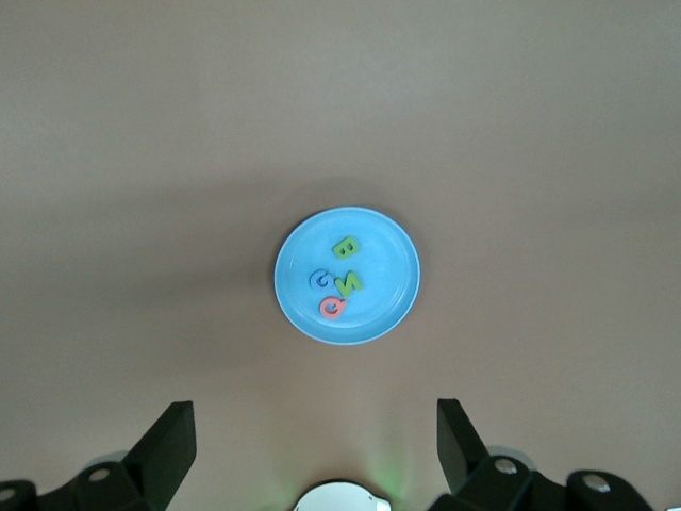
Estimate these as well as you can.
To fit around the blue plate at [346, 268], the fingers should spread 19.5 centimetres.
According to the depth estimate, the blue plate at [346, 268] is 56.9 centimetres from the camera.
